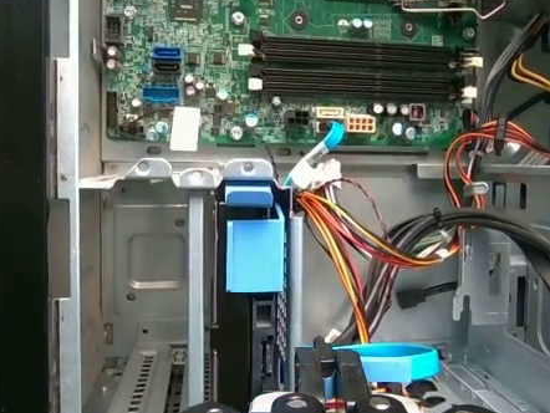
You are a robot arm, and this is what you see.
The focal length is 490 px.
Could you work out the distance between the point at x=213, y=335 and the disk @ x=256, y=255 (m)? 0.03 metres
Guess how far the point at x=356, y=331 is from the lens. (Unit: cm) 27 centimetres
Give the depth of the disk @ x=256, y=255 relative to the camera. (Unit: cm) 18 centimetres
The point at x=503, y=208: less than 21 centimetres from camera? No
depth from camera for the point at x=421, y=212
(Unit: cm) 35 centimetres
